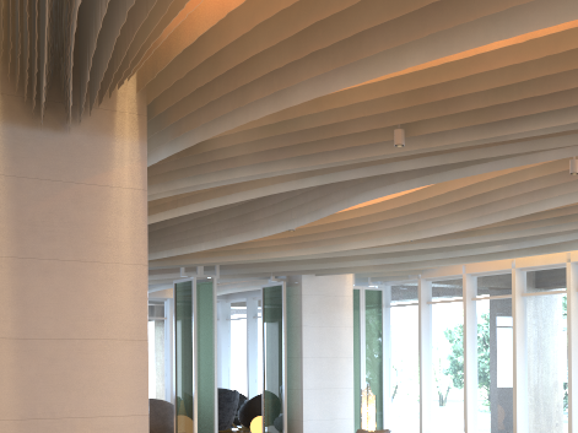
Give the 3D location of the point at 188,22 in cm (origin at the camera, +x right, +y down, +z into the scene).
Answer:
(-69, -135, 807)

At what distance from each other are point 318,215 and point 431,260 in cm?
627

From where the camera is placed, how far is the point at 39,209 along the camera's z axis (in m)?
8.84

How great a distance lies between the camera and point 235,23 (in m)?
7.61

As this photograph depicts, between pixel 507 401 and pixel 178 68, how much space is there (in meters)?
13.5

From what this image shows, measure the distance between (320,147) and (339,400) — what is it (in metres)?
12.6

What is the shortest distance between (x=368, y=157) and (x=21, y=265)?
319cm

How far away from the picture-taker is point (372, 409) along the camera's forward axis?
58.4 ft

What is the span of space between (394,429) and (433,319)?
106 inches

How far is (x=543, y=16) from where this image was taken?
242 inches

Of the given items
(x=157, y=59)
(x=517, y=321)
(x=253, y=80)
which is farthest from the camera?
(x=517, y=321)

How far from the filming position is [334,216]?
16.4 meters

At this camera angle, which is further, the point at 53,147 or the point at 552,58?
the point at 53,147

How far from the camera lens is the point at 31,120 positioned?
29.2ft

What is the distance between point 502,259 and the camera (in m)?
18.6

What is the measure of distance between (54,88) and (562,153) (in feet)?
14.3

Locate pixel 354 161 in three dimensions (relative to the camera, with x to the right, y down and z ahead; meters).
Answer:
(0.60, -0.50, 10.09)

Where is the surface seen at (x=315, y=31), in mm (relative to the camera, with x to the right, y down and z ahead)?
(184, -1179, 7234)

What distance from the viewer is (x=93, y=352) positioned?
29.3 ft

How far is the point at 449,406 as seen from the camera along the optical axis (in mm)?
21615

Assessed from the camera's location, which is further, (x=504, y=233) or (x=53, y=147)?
(x=504, y=233)

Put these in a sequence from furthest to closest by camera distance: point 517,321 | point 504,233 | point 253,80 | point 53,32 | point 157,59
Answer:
1. point 517,321
2. point 504,233
3. point 157,59
4. point 253,80
5. point 53,32

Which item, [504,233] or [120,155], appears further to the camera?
[504,233]
